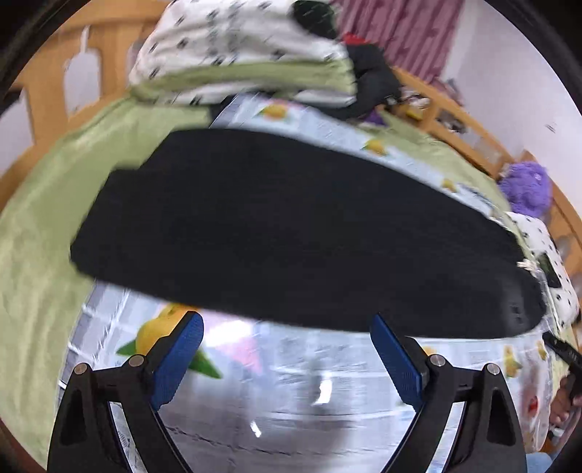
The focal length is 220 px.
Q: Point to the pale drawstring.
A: There isn't a pale drawstring in this view.
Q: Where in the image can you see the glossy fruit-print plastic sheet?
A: (291, 400)
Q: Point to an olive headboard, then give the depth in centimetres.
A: I can't tell, because I don't see any olive headboard.
